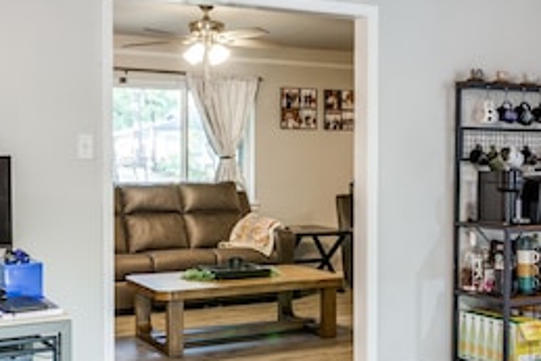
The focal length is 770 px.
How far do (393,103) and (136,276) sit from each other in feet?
7.59

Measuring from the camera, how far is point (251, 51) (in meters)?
7.74

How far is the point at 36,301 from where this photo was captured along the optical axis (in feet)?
9.39

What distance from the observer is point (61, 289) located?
3389mm

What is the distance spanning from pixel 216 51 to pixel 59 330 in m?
3.91

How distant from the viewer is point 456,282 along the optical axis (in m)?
4.55

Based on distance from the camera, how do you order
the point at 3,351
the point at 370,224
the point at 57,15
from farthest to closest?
the point at 370,224
the point at 57,15
the point at 3,351

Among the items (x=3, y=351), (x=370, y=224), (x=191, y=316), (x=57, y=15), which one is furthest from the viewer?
(x=191, y=316)

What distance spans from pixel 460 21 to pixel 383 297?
1.66 metres

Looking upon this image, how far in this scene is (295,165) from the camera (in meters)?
8.13

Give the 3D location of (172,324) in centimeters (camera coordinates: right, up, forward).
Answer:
(-63, -91, 490)

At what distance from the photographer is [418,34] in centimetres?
439

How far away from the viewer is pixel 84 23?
3404mm

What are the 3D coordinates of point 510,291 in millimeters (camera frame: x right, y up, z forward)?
(1296, -597, 4267)

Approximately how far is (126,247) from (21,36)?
3.39m

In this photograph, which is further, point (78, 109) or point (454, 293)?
point (454, 293)

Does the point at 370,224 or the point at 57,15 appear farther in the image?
the point at 370,224

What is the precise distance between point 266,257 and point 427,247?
2.25 meters

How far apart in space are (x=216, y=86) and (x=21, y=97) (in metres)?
4.39

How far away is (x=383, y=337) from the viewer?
170 inches

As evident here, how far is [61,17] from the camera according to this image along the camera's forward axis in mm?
3355

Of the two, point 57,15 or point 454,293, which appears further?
point 454,293

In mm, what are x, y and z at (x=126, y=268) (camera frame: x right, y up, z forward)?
(-1130, -683, 6012)
